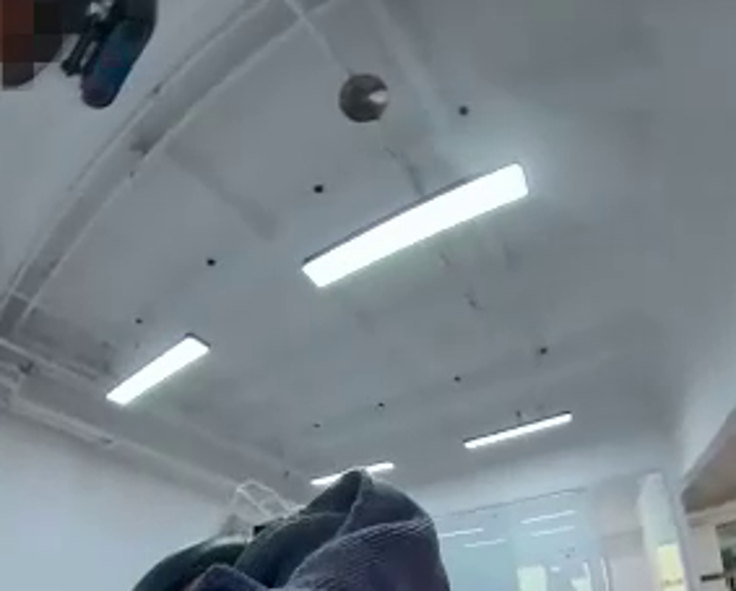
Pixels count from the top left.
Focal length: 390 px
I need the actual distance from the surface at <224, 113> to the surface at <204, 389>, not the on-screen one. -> Straight line: 327.1 centimeters.
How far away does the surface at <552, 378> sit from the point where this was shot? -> The depth is 488.8 centimeters.
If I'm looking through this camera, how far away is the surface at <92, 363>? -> About 381.3 centimeters from the camera.
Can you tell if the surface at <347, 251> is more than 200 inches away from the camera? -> no
